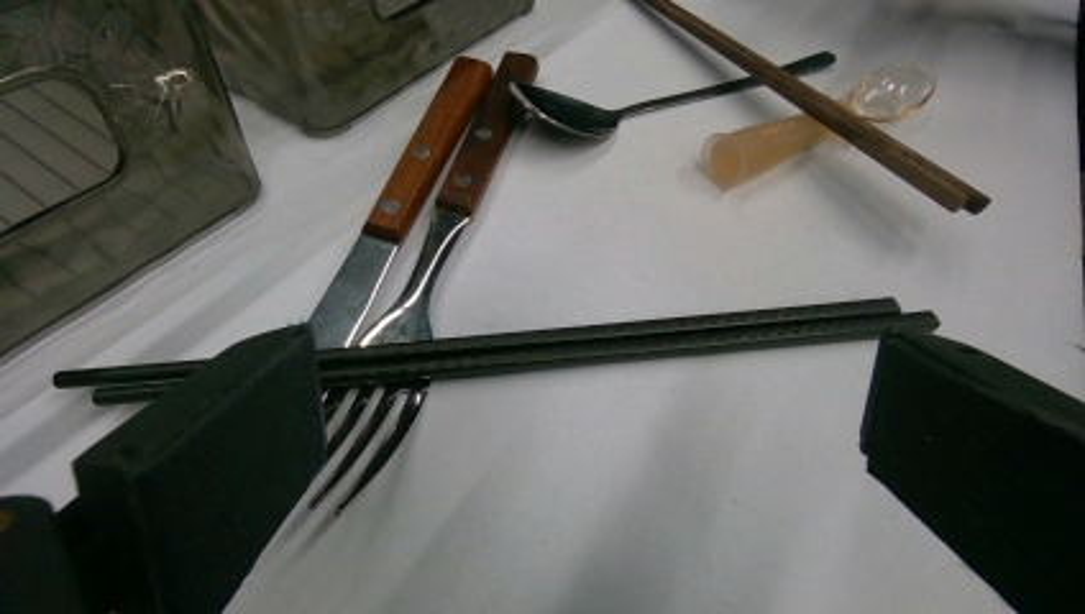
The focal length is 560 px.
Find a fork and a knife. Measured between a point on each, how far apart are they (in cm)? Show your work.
Fork: at (400, 326), depth ≈ 16.1 cm
Knife: at (336, 318), depth ≈ 15.8 cm
Offset across the image ≈ 1.8 cm
Depth offset = 16.1 - 15.8 = 0.3 cm
Total distance = √(offset across the image² + depth offset²) = √(1.8² + 0.3²) = 1.8 cm
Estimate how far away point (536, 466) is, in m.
0.143
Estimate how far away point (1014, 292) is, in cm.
19.7
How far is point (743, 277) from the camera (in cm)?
18.9
